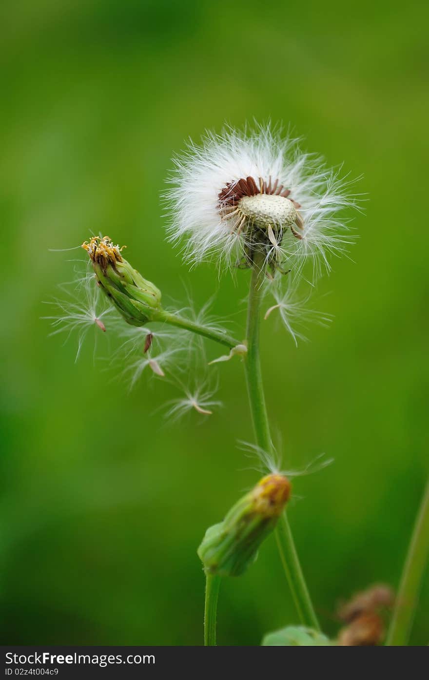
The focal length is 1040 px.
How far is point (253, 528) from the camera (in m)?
0.122
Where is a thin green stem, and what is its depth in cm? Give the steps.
Location: (266, 442)
Edge pixels: (256, 257), (304, 624)
Size in pixels = √((304 - 256)² + (624 - 257)²) = 370 px
Real size ≈ 4.8 cm
Depth = focal length × real size / size in pixels = 1040 × 4.8 / 370 = 13.5 cm
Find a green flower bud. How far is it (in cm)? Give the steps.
Location: (244, 528)
Edge pixels: (208, 573), (285, 476)
Size in pixels = √((285 - 208)² + (573 - 476)²) = 124 px
Real size ≈ 1.5 cm
Depth = focal length × real size / size in pixels = 1040 × 1.5 / 124 = 12.6 cm
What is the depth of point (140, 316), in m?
0.134
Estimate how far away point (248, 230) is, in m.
0.136
